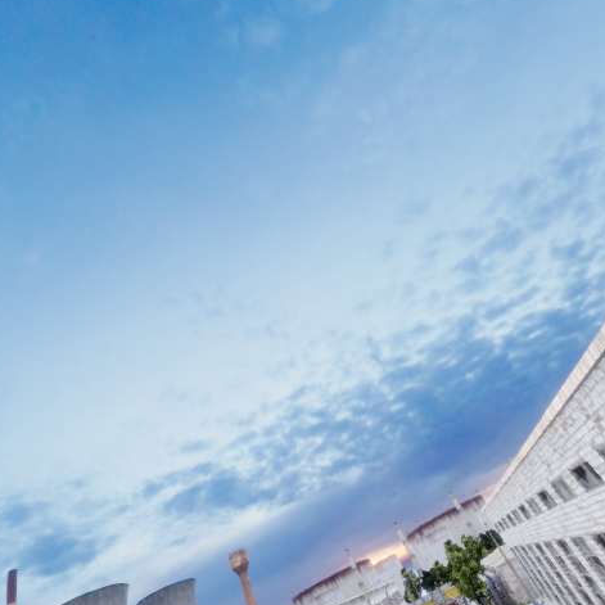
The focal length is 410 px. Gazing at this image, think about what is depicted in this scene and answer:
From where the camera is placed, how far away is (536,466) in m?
24.5

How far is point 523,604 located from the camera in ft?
213

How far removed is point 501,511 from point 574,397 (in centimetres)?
3444

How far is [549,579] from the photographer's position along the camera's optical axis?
132ft

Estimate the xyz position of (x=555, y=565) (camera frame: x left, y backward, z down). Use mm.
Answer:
(-18949, -34300, 19576)

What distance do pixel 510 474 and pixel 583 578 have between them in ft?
23.2

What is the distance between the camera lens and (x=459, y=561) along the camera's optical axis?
68.6 m

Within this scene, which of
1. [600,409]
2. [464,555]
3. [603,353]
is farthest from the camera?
[464,555]

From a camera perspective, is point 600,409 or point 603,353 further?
point 600,409

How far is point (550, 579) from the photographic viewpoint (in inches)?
1576

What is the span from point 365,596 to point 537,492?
60251 mm

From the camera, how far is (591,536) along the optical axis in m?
22.6

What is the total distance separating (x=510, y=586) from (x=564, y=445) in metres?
62.7

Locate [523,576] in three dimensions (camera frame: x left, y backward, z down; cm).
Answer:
(-3237, -6708, 3990)

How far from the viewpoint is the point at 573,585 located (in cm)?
3247

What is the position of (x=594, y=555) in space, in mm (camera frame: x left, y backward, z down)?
(-15526, -24423, 13340)

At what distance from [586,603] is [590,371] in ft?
93.5

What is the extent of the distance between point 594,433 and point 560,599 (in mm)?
34393

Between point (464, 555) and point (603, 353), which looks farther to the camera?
point (464, 555)

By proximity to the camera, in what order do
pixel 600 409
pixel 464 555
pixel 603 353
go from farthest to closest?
pixel 464 555 → pixel 600 409 → pixel 603 353

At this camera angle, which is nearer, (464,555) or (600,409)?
(600,409)

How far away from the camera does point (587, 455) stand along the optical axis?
17.3 meters

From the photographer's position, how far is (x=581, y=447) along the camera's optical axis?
17.5 metres
